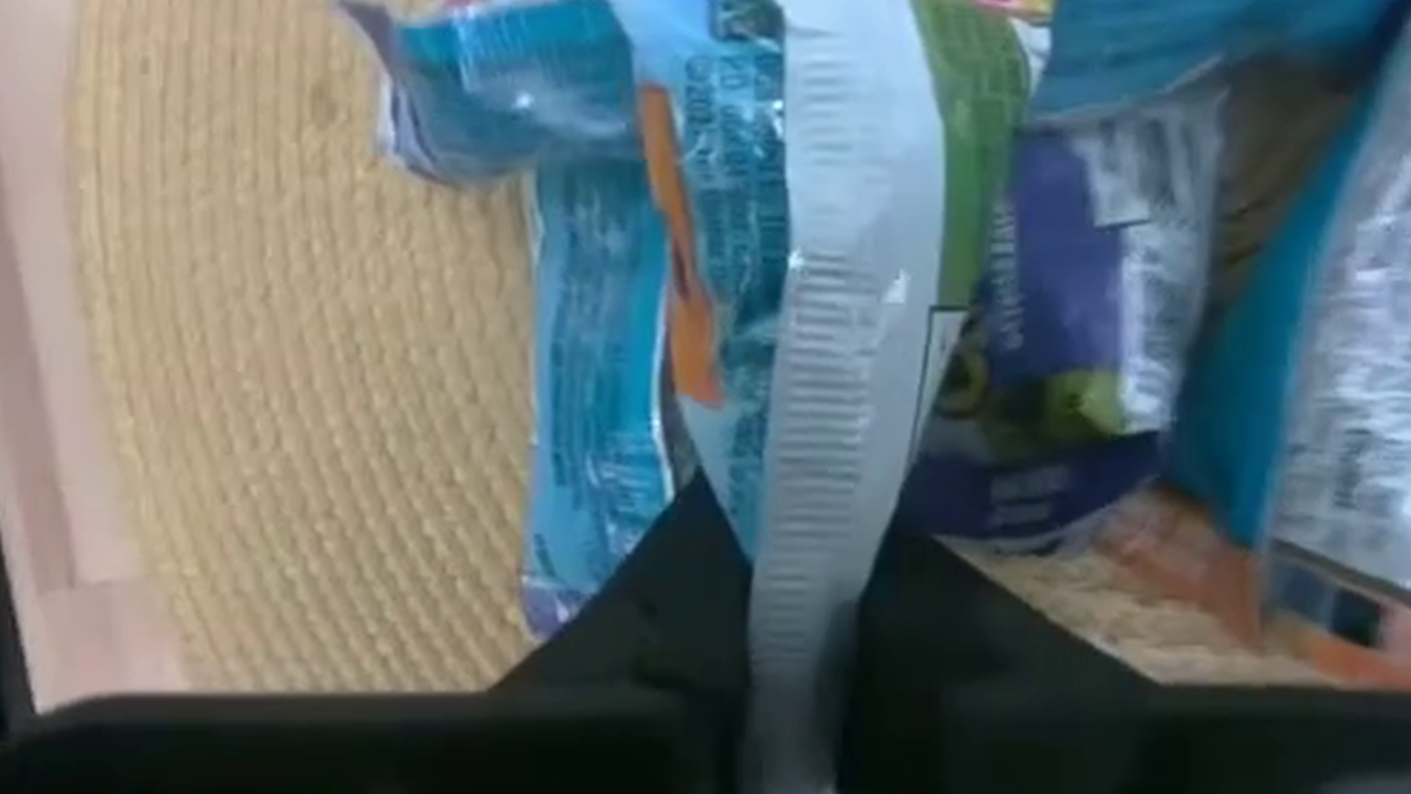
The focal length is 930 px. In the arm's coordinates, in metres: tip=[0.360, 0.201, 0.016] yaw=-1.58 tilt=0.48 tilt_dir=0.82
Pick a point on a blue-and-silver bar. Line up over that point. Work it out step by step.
Blue-and-silver bar: at (801, 167)
Going straight down, the gripper lands at: (814, 469)
Error right in the image ≈ 0.012 m
Error up in the image ≈ 0.034 m
Image right, in the arm's axes = (cos(yaw), sin(yaw)) = (cos(-1.58), sin(-1.58)) = (-0.009, -1.000)
Image up, in the arm's axes = (-sin(yaw), cos(yaw)) = (1.000, -0.009)
Move = error right × image right + error up × image up = 0.012 × (-0.009, -1.000) + 0.034 × (1.000, -0.009) = (0.034, -0.012) m
Goal = tip + move = (0.360, 0.201) + (0.034, -0.012) = (0.394, 0.189) m
Distance to move = √(0.034² + (-0.012)²) = 0.036 m
Lined up before moving (within 0.02 m)? 0.036 ≥ 0.02, so no
